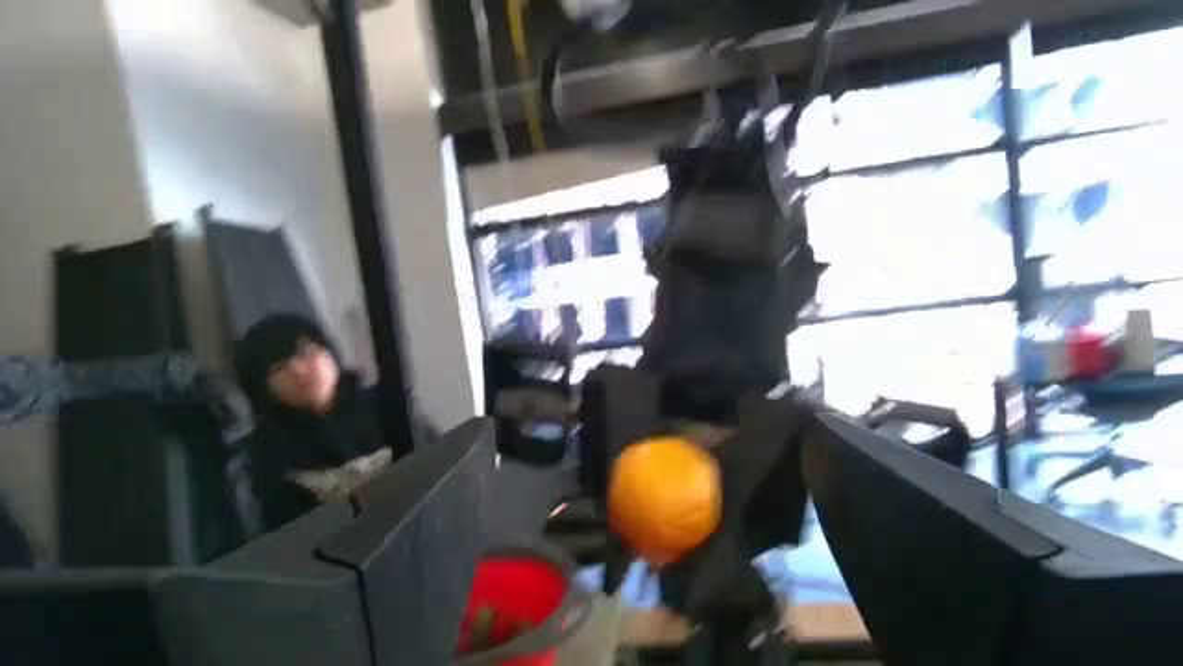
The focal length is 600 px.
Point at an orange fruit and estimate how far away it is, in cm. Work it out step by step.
Position in the image: (664, 494)
Edge pixels: (664, 435), (664, 567)
Span in the image = 567 - 435 = 132 px
Real span ≈ 3.4 cm
Distance from the camera = focal length · real span / span in the image = 600 · 3.4 / 132 = 15.5 cm
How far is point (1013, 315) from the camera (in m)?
3.244
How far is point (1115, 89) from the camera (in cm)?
303.5
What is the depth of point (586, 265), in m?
3.756
